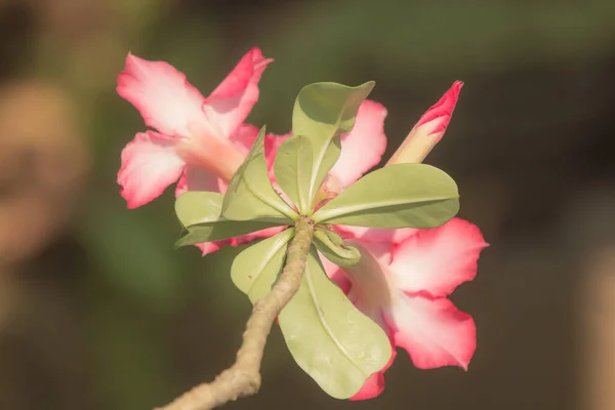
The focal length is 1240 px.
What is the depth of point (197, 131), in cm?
56.1
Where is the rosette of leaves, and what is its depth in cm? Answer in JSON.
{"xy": [360, 205], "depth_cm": 48.8}
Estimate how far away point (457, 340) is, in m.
0.548
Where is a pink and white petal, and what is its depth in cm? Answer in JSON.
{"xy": [438, 258], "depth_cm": 55.4}
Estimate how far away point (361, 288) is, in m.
0.541
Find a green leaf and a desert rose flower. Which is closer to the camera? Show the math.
Green leaf: pixel (332, 334), depth ≈ 48.1 cm
Desert rose flower: pixel (187, 128), depth ≈ 56.4 cm
Compare the depths: 48.1 < 56.4
Closer: green leaf
